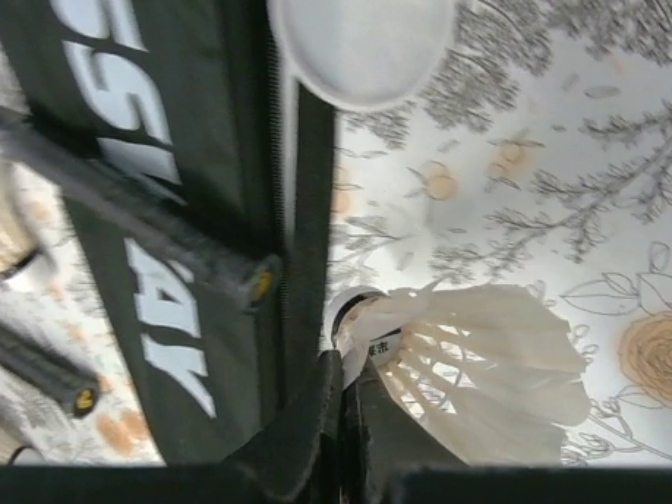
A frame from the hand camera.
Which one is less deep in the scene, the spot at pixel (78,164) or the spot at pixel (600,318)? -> the spot at pixel (600,318)
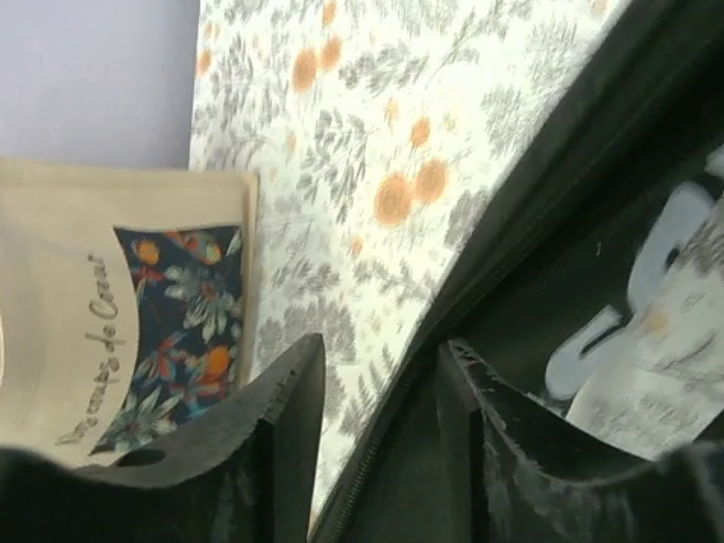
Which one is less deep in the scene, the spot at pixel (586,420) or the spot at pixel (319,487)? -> the spot at pixel (586,420)
